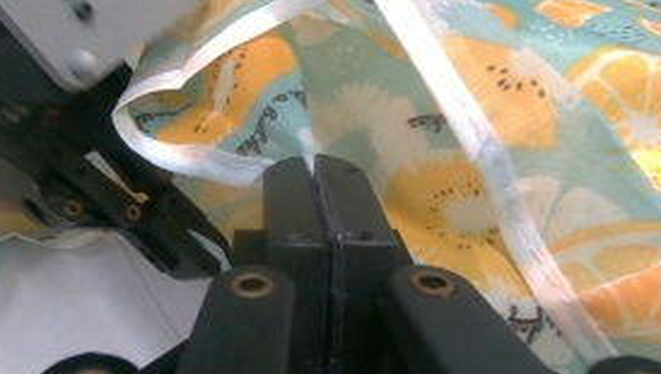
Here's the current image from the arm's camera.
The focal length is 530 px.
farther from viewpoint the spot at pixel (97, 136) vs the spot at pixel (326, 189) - the spot at pixel (97, 136)
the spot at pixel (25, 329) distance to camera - 21 cm
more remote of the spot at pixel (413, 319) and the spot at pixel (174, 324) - the spot at pixel (174, 324)
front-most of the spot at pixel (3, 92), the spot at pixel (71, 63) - the spot at pixel (71, 63)
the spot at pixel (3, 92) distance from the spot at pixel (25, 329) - 12 cm
